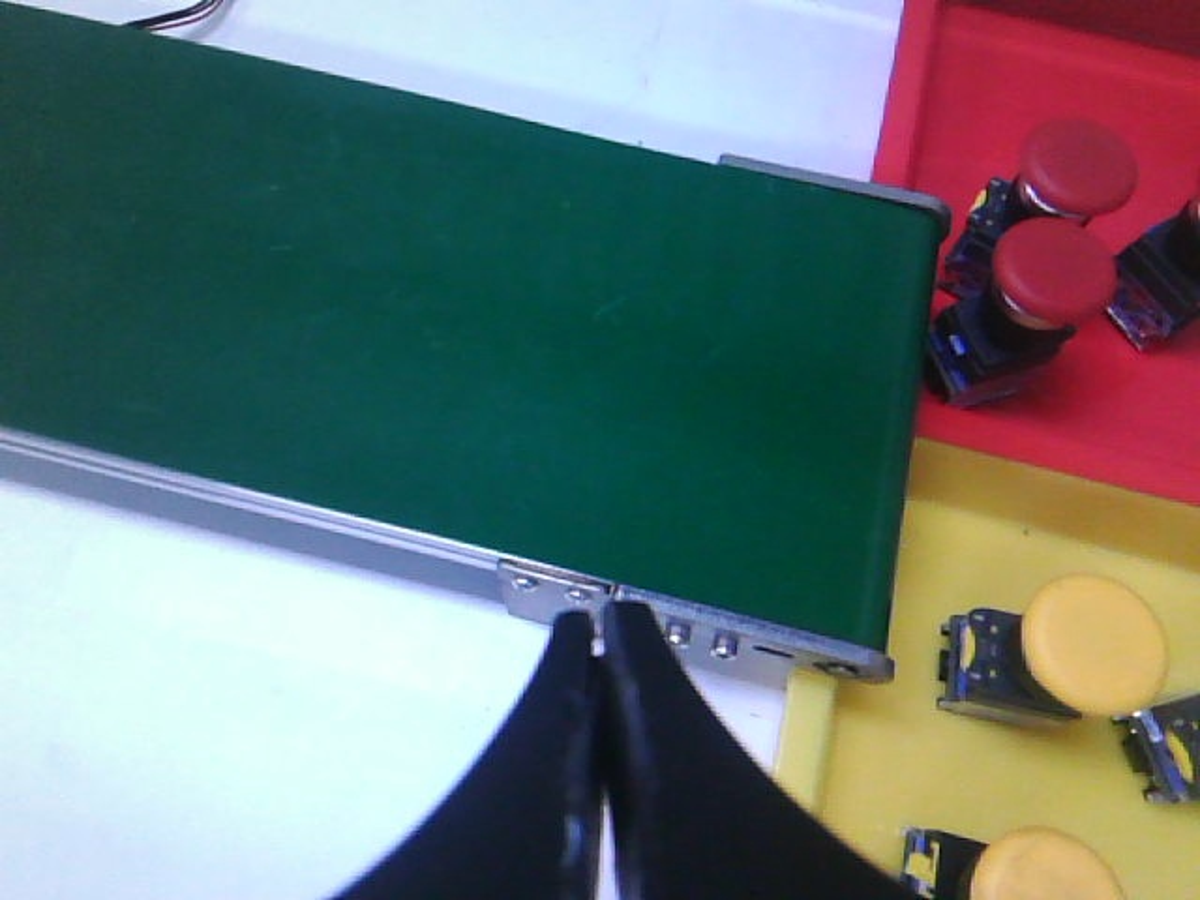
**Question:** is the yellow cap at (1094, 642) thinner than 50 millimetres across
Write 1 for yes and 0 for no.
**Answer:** 1

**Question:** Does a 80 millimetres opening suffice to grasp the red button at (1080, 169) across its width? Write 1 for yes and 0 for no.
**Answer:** 1

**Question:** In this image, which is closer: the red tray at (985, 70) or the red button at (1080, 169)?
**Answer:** The red button is closest.

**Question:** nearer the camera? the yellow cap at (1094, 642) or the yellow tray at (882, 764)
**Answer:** The yellow cap is nearer.

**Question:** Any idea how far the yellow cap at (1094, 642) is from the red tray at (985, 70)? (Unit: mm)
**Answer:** Close to 279 millimetres.

